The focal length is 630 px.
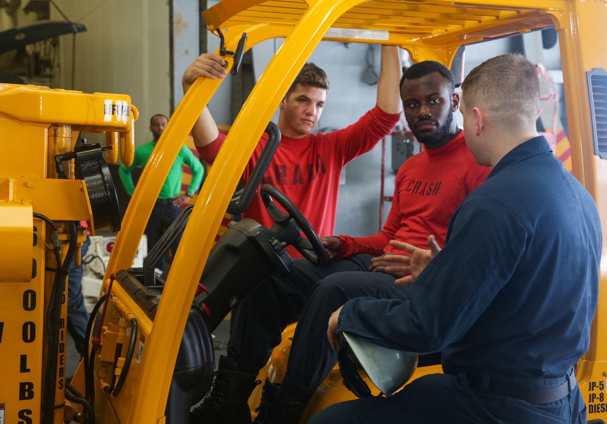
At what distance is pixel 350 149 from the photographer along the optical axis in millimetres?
3396

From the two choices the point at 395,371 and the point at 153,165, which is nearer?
the point at 395,371

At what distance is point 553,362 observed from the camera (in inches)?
64.8

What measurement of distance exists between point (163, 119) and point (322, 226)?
436 centimetres

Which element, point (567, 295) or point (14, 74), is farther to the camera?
point (14, 74)

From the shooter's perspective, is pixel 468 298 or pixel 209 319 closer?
pixel 468 298

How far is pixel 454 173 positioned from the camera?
2557 millimetres

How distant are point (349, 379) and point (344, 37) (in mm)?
1613

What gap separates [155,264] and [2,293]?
24.2 inches

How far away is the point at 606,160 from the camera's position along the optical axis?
2.27m

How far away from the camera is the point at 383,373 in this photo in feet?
5.93

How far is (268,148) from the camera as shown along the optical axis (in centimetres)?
204

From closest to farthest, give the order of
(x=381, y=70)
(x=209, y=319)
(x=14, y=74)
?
(x=209, y=319) < (x=381, y=70) < (x=14, y=74)

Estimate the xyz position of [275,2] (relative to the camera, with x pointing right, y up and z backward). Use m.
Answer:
(-0.11, 0.82, -2.45)

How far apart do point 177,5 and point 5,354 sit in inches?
243

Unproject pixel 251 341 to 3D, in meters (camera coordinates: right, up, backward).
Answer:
(-0.22, -0.54, -2.61)

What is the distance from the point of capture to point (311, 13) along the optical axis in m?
1.94

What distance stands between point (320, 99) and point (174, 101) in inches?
188

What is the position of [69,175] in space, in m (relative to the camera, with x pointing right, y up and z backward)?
(-0.73, 0.11, -1.96)

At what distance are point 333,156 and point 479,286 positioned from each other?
6.16 ft

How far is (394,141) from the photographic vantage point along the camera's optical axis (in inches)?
288

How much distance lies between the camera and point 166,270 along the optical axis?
7031mm

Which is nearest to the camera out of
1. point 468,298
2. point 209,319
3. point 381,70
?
point 468,298
